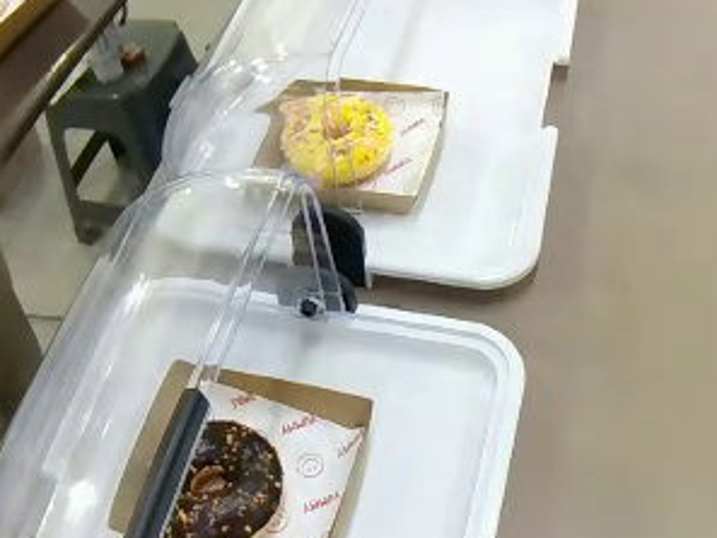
nearer item, the spot at pixel (x=614, y=331) vs the spot at pixel (x=242, y=481): The spot at pixel (x=242, y=481).
nearer item, the spot at pixel (x=619, y=148) vs the spot at pixel (x=633, y=425): The spot at pixel (x=633, y=425).
nearer item, the spot at pixel (x=22, y=182) vs the spot at pixel (x=476, y=322): The spot at pixel (x=476, y=322).
